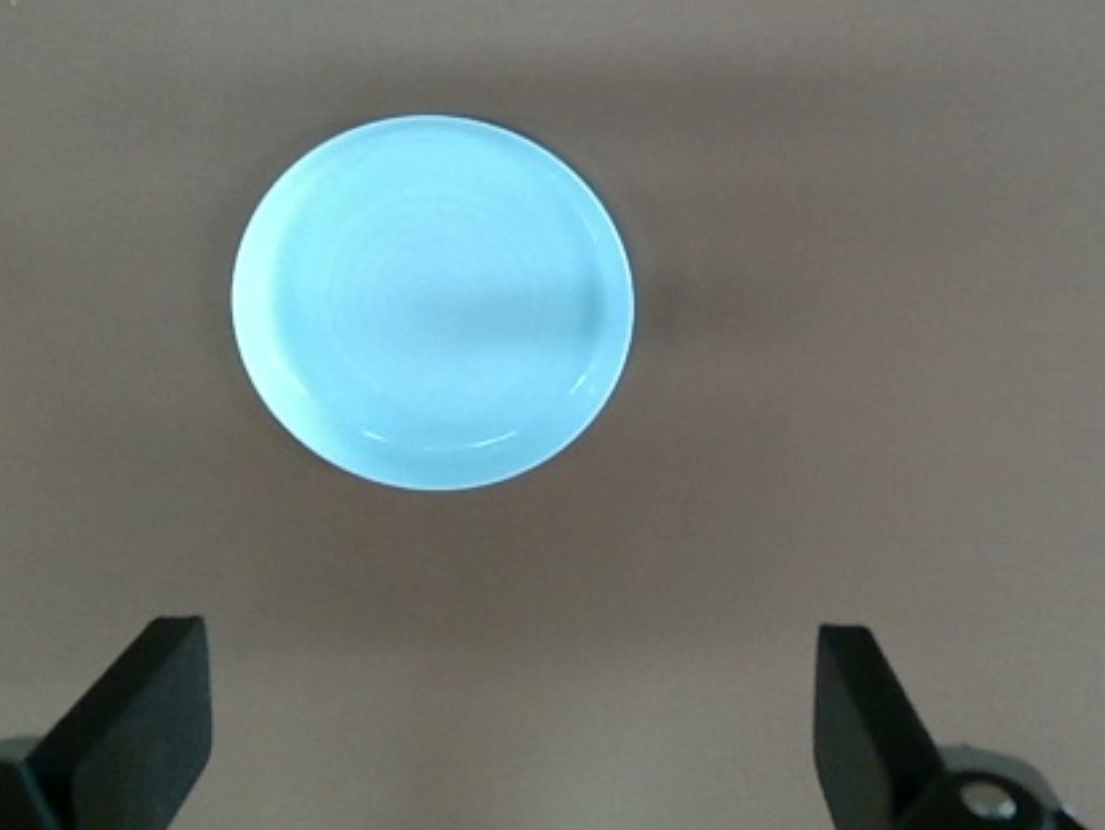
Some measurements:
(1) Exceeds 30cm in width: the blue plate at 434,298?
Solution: nope
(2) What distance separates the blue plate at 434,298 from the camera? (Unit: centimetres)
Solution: Roughly 49.3cm.
